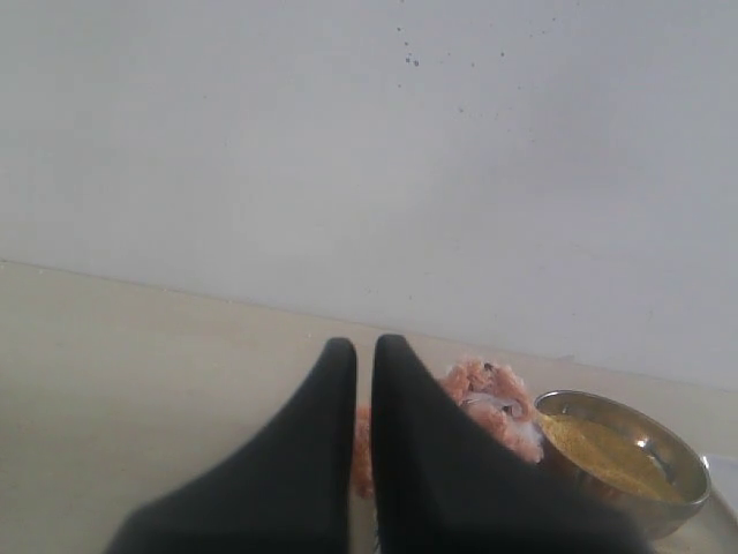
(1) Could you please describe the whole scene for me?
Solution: Two dark gripper fingers reach in from the bottom of the view, over a pale beige surface with a plain whitish wall behind it. To the right of the fingers there is a crumpled pink and whitish item, next to a shiny metal bowl holding something yellow. The wall has a few small dark specks near the top.
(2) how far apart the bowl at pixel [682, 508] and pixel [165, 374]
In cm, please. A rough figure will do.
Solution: 44
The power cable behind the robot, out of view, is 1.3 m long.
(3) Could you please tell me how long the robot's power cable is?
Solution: The power cable is 1.3 m long.
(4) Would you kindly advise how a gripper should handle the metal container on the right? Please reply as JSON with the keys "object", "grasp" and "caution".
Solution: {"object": "metal bowl", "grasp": "pinch the rim with one finger inside and one outside", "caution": "keep it level and move slowly so the yellow contents do not spill"}
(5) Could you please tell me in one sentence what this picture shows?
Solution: It shows a gripper's two dark fingers over a beige surface, with a crumpled pink and whitish item and a metal bowl of something yellow to the right, in front of a pale wall.
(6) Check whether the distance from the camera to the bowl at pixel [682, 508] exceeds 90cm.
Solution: no
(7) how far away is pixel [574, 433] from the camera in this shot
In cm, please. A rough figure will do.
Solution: 50
